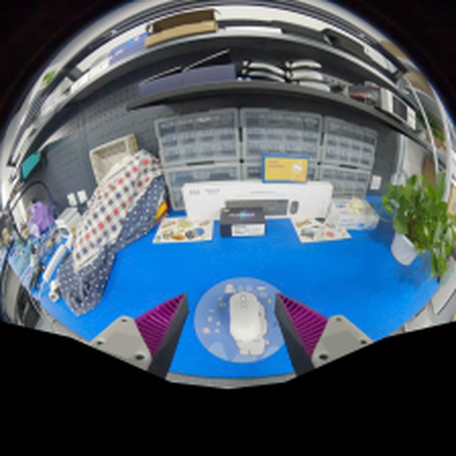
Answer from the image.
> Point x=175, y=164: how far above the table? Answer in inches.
8.1
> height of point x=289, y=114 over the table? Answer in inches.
14.4
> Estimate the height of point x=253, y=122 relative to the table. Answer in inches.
13.2
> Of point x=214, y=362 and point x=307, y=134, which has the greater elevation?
point x=307, y=134
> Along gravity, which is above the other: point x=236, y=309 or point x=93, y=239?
point x=93, y=239
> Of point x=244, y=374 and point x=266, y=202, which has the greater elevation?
point x=266, y=202
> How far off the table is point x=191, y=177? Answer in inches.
5.9
